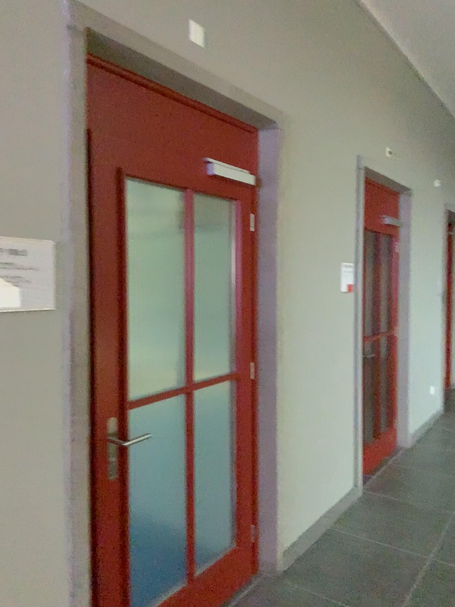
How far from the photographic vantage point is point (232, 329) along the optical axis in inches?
109

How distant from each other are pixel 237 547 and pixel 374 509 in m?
1.26

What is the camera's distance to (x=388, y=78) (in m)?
4.19

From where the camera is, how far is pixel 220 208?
275cm

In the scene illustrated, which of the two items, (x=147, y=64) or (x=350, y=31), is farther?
(x=350, y=31)

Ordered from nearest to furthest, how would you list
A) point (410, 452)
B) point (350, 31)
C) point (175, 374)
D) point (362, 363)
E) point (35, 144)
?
point (35, 144) < point (175, 374) < point (350, 31) < point (362, 363) < point (410, 452)

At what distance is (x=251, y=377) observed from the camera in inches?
106

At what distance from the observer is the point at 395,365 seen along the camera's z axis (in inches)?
183

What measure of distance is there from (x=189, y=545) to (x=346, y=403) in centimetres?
168

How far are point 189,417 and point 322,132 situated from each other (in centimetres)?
196

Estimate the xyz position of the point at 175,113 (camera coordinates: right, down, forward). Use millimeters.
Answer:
(-217, -774, 2131)

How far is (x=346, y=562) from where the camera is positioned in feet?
9.23

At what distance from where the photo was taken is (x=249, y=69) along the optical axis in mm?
2422

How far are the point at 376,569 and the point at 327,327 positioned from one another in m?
1.41

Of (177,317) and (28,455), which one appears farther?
(177,317)

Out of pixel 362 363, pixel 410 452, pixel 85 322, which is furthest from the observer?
pixel 410 452

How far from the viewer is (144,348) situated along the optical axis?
208 centimetres

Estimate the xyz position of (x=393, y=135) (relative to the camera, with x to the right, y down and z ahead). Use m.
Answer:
(1.42, -1.38, 4.30)

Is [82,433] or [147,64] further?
[147,64]

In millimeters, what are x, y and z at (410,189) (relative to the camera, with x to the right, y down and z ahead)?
(1709, -997, 4688)

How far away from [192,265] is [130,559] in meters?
1.21

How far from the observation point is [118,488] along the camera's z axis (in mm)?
1869

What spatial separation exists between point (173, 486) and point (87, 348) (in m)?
0.86
